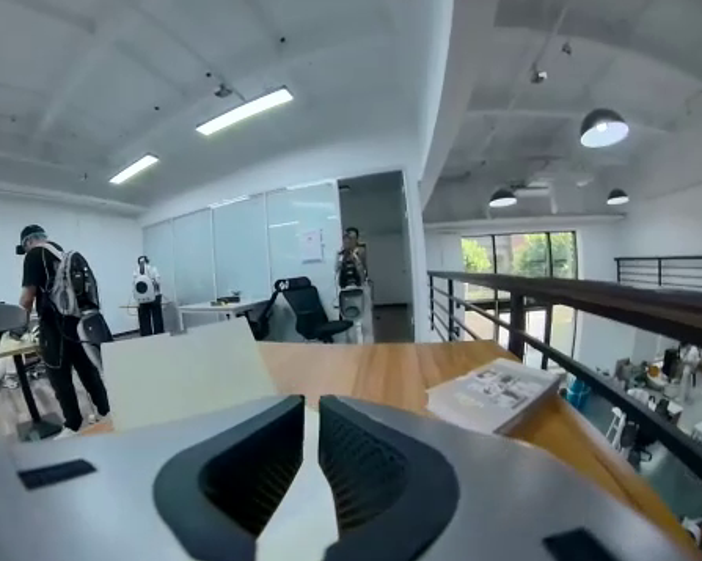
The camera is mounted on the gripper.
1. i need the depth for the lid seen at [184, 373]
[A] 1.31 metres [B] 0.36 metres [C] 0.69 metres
[B] 0.36 metres
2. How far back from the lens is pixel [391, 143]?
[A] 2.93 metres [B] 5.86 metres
[A] 2.93 metres
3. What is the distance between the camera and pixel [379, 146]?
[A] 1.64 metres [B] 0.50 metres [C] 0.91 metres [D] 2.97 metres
[D] 2.97 metres
